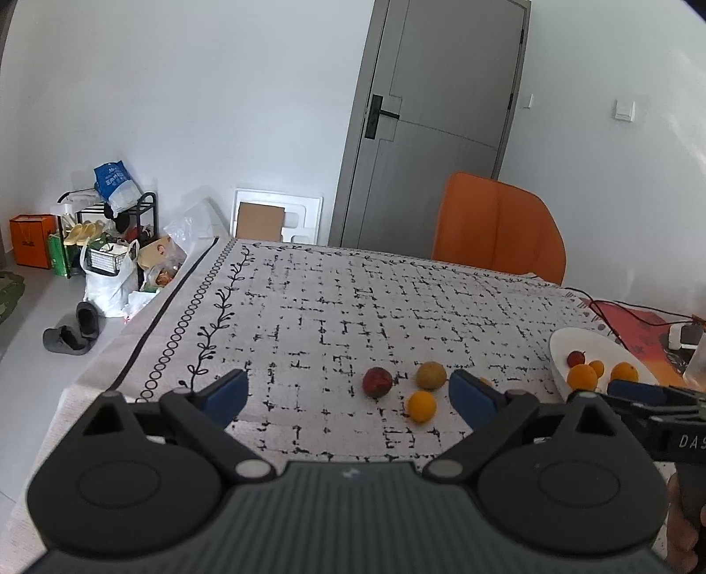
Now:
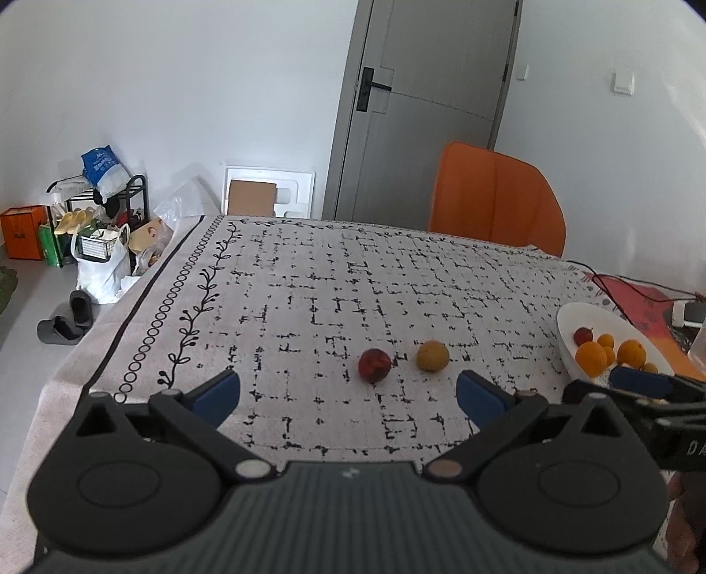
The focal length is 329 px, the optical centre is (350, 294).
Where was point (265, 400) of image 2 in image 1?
[277, 410]
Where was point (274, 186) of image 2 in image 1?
[282, 210]
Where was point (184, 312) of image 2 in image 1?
[202, 328]
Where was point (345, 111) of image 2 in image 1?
[353, 138]
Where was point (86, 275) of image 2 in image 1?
[94, 288]
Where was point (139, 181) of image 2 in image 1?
[150, 198]
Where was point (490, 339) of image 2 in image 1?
[486, 361]
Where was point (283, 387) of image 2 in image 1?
[294, 400]
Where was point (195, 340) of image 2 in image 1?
[212, 354]
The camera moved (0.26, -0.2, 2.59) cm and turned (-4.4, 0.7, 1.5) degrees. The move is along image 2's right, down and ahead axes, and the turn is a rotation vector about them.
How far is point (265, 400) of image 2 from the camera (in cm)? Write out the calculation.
In image 1: (277, 410)
Lens distortion: too large to triangulate
Estimated depth: about 21.3 cm
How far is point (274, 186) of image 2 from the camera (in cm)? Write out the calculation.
In image 1: (282, 210)
Lens distortion: too large to triangulate
Estimated depth: about 157.8 cm
